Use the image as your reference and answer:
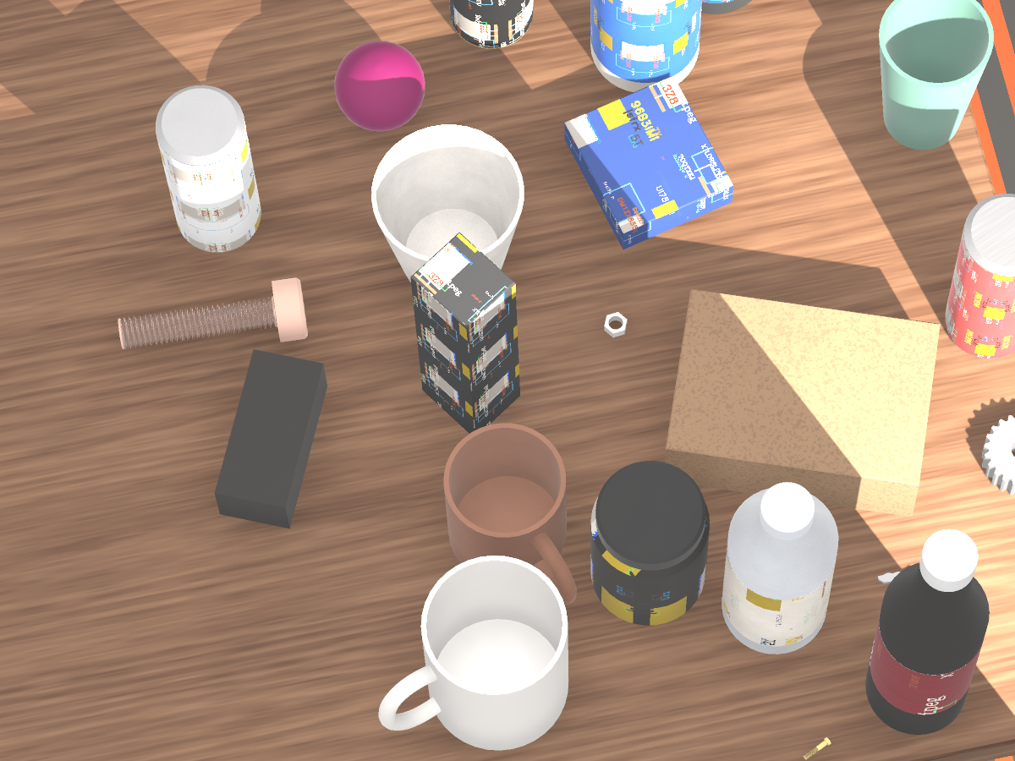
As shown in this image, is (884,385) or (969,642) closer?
(969,642)

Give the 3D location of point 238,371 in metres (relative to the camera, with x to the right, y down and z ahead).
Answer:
(-0.165, -0.005, 2.366)

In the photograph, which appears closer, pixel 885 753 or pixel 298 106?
pixel 885 753

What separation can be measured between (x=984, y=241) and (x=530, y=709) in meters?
0.379

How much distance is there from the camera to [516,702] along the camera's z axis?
219.0 centimetres

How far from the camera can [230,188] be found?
2316 millimetres

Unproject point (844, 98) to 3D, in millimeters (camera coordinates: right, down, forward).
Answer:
(213, -178, 2428)

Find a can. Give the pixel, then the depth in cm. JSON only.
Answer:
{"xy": [209, 167], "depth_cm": 228.0}

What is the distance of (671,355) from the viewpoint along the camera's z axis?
93.07 inches

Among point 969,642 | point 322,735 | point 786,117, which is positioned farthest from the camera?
point 786,117

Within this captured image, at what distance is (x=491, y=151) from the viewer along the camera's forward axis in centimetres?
233.1

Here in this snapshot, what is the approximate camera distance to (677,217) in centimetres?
238.5

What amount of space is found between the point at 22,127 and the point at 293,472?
12.14 inches

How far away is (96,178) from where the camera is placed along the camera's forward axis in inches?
95.16

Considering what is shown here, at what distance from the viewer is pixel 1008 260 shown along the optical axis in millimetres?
2238

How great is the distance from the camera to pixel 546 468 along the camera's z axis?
7.515 ft

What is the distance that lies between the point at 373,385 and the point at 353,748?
23.1 cm

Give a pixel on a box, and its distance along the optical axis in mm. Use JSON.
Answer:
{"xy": [648, 162], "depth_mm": 2385}

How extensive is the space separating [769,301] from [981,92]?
1025 mm
